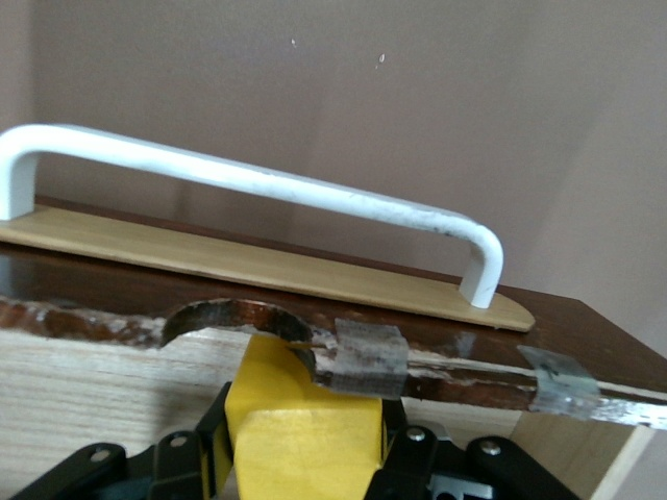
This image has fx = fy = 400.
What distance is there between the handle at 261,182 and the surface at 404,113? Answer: Estimated: 16.9 centimeters.
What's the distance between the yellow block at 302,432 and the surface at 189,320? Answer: I'd say 5.4 centimeters.
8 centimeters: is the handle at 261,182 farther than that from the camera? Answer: yes
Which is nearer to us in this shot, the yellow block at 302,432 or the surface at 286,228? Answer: Looks like the yellow block at 302,432.
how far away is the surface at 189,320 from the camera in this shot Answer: The camera is 10.7 centimeters from the surface at 189,320.
